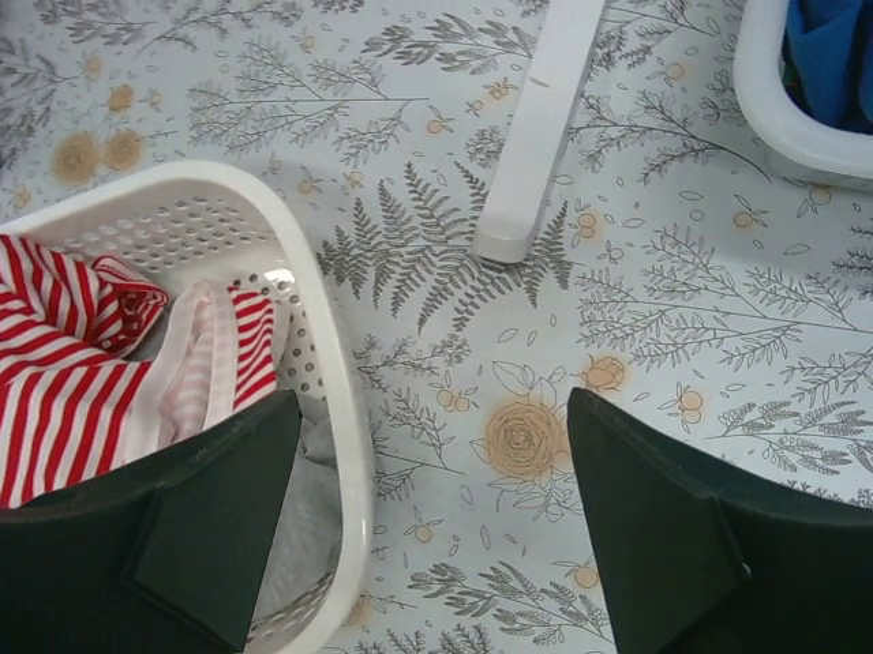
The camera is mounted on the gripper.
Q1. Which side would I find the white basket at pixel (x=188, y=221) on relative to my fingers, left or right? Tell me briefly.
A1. Easy: left.

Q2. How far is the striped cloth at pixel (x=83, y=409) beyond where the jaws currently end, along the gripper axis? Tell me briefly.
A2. 4.4 cm.

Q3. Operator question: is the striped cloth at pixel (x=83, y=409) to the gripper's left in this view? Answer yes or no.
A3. Yes.

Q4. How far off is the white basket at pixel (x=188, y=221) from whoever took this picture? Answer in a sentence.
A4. It's about 29.0 cm away.

